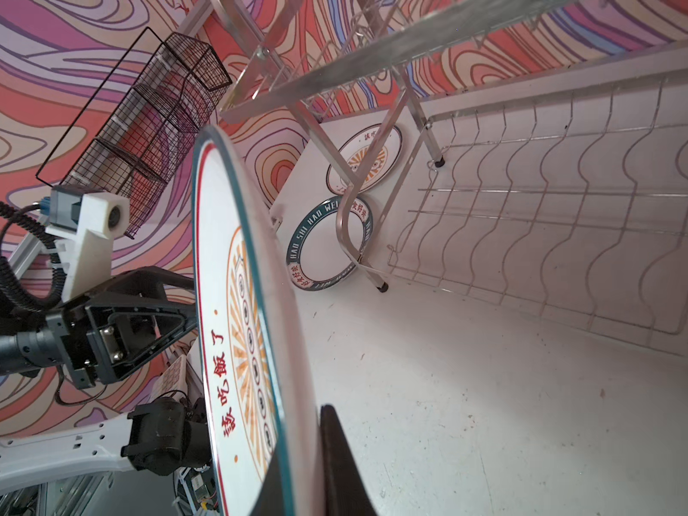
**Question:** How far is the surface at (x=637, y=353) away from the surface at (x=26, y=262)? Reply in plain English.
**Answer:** The actual distance between the surface at (x=637, y=353) and the surface at (x=26, y=262) is close to 87.0 cm.

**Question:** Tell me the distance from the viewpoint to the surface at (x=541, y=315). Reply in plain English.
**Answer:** The camera sees the surface at (x=541, y=315) at a depth of 34.4 cm.

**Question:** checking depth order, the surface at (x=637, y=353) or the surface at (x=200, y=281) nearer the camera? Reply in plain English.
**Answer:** Of the surface at (x=637, y=353) and the surface at (x=200, y=281), the lower depth value goes to the surface at (x=200, y=281).

